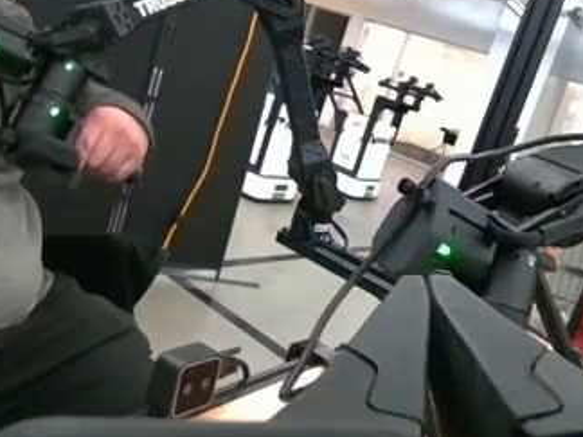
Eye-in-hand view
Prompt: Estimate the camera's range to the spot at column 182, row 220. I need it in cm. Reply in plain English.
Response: Along the camera's viewing axis, the spot at column 182, row 220 is 244.7 centimetres out.

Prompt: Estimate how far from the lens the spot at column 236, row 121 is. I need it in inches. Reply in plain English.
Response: The z-distance from the camera to the spot at column 236, row 121 is 94.5 inches.

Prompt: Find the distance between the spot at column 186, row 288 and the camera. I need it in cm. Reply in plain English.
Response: The spot at column 186, row 288 has a depth from the camera of 243.7 centimetres.

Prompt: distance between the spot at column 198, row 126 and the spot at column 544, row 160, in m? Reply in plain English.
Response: The distance from the spot at column 198, row 126 to the spot at column 544, row 160 is 2.006 metres.

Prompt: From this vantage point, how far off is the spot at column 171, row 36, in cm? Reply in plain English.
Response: The range from the camera to the spot at column 171, row 36 is 213.4 centimetres.

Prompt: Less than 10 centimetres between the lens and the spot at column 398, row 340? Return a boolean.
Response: True

